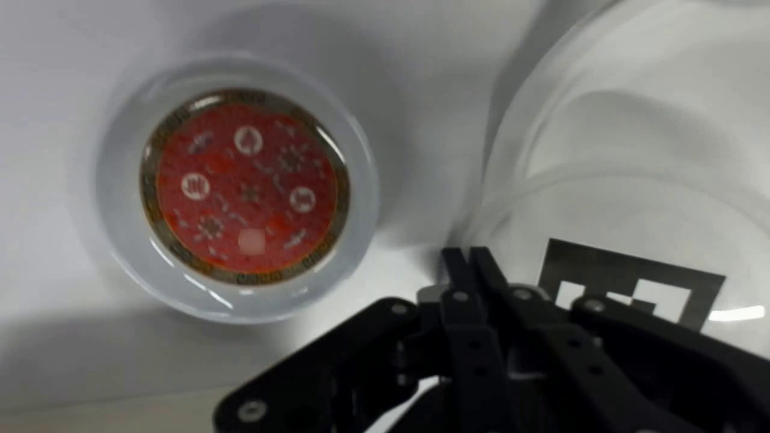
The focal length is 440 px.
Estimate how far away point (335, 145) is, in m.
0.15
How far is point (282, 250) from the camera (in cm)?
15.6
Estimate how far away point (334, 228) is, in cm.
15.6
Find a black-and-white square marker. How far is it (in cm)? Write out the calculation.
Pixel: (672, 290)
Edge pixels: (542, 269), (712, 306)
Apparent span = √((712 − 542)² + (306 − 269)²) = 174 px
Actual span ≈ 7.0 cm
Depth = focal length × actual span / apparent span = 440 × 7.0 / 174 = 17.7 cm
